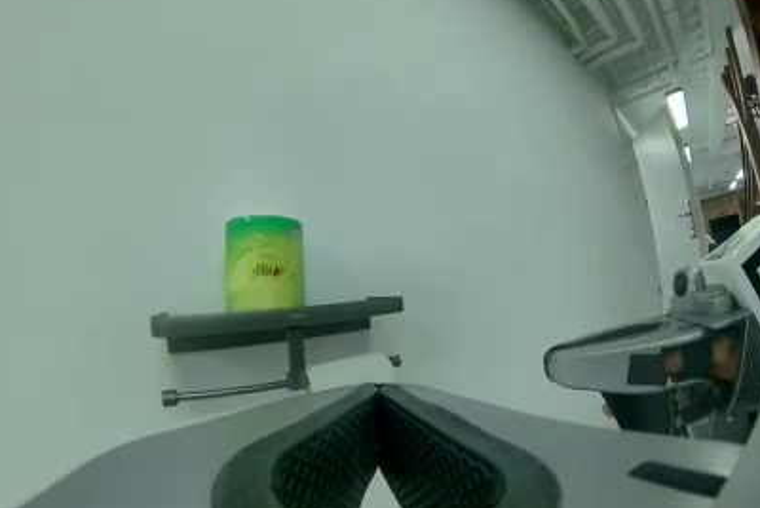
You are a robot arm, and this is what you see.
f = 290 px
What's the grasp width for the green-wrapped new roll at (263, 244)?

I'd estimate 8.1 centimetres.

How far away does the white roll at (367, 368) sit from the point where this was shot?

Roughly 32.6 centimetres from the viewpoint.

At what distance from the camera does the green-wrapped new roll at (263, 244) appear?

Close to 29.0 centimetres.

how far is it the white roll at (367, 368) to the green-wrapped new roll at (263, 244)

The distance is about 18.7 centimetres.

